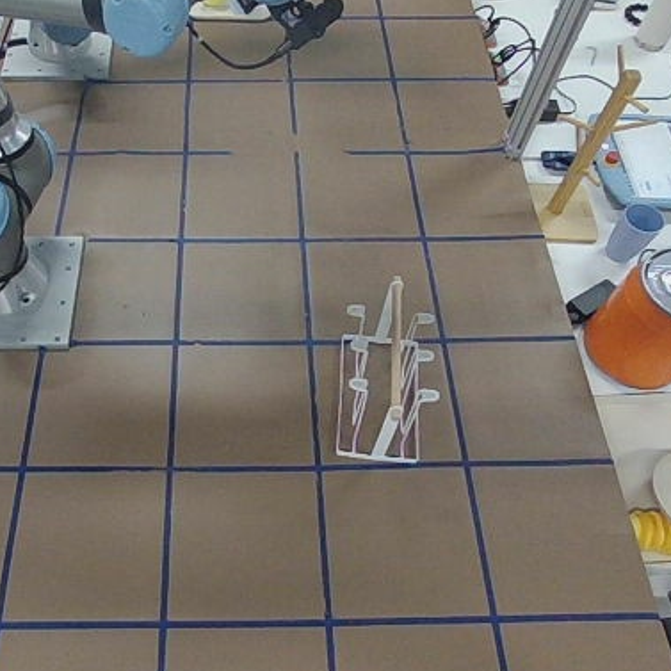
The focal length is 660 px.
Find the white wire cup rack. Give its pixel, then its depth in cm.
(376, 371), 114.5 cm
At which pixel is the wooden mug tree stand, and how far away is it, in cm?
(570, 214), 140.7 cm
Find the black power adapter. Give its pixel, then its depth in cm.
(579, 308), 125.5 cm
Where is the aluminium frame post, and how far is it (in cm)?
(579, 0), 111.2 cm
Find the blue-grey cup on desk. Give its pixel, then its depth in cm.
(639, 225), 130.8 cm
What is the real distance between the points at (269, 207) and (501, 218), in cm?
46.4
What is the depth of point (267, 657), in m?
0.921
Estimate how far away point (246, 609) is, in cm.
95.6
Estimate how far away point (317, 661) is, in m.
0.919
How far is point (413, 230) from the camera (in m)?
1.307
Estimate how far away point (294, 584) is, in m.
0.971
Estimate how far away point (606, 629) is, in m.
0.933
